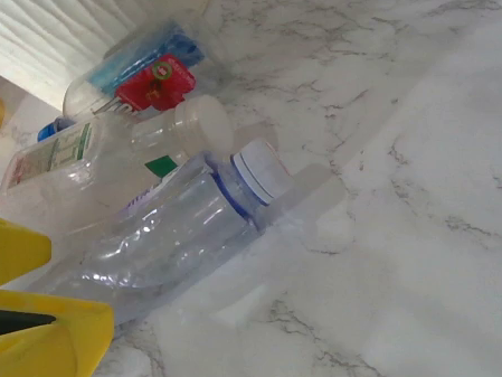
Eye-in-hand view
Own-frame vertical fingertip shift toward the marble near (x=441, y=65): up
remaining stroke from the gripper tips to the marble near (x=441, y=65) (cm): 18
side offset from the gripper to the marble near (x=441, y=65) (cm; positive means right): 8
